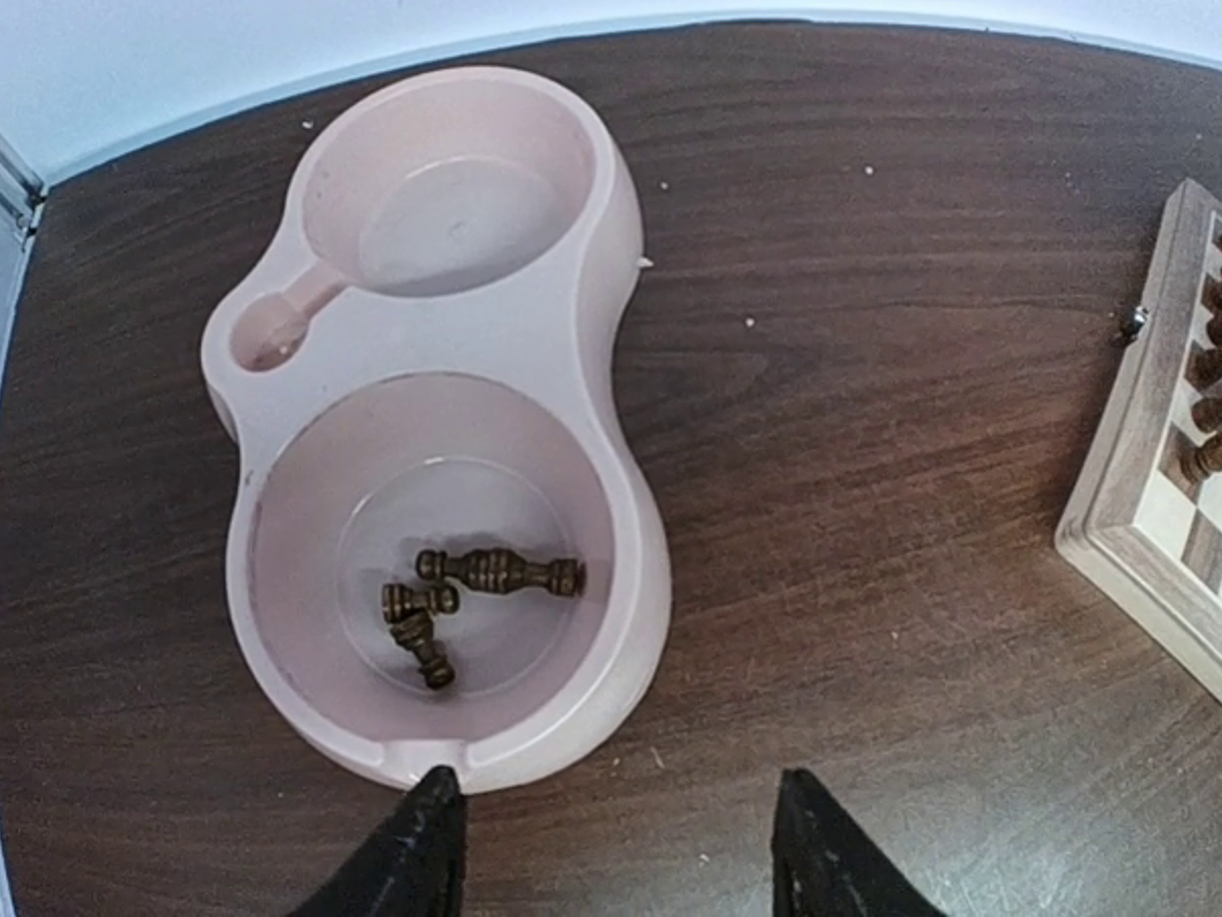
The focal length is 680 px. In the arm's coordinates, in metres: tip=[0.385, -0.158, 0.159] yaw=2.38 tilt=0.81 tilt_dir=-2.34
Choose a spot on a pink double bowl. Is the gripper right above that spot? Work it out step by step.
Pink double bowl: at (407, 356)
Spot straight below the gripper: (614, 752)
Offset right in the image ≈ -0.072 m
Offset up in the image ≈ 0.126 m
Image right, in the arm's axes = (cos(yaw), sin(yaw)) = (cos(2.38), sin(2.38)) = (-0.724, 0.690)
Image up, in the arm's axes = (-sin(yaw), cos(yaw)) = (-0.690, -0.724)
Move = offset right × image right + offset up × image up = -0.072 × (-0.724, 0.690) + 0.126 × (-0.690, -0.724) = (-0.035, -0.141) m
Goal = tip + move = (0.385, -0.158) + (-0.035, -0.141) = (0.350, -0.299) m
Length of the move = √((-0.035)² + (-0.141)²) = 0.145 m
Lined up (within 0.02 m)? 0.145 ≥ 0.02, so no
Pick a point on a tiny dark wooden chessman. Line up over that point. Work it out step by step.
Tiny dark wooden chessman: at (495, 570)
Spot straight below the gripper: (614, 752)
Offset right in the image ≈ -0.042 m
Offset up in the image ≈ 0.062 m
Image right, in the arm's axes = (cos(yaw), sin(yaw)) = (cos(2.38), sin(2.38)) = (-0.724, 0.690)
Image up, in the arm's axes = (-sin(yaw), cos(yaw)) = (-0.690, -0.724)
Move = offset right × image right + offset up × image up = -0.042 × (-0.724, 0.690) + 0.062 × (-0.690, -0.724) = (-0.012, -0.074) m
Goal = tip + move = (0.385, -0.158) + (-0.012, -0.074) = (0.373, -0.232) m
Length of the move = √((-0.012)² + (-0.074)²) = 0.075 m
Lined up already (within 0.02 m)? 0.075 ≥ 0.02, so no
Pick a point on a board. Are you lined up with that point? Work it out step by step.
Board: at (1157, 539)
Spot straight below the gripper: (614, 752)
Offset right in the image ≈ 0.234 m
Offset up in the image ≈ 0.066 m
Image right, in the arm's axes = (cos(yaw), sin(yaw)) = (cos(2.38), sin(2.38)) = (-0.724, 0.690)
Image up, in the arm's axes = (-sin(yaw), cos(yaw)) = (-0.690, -0.724)
Move = offset right × image right + offset up × image up = 0.234 × (-0.724, 0.690) + 0.066 × (-0.690, -0.724) = (-0.215, 0.114) m
Goal = tip + move = (0.385, -0.158) + (-0.215, 0.114) = (0.170, -0.044) m
Length of the move = √((-0.215)² + 0.114²) = 0.243 m
Lined up (within 0.02 m)? 0.243 ≥ 0.02, so no
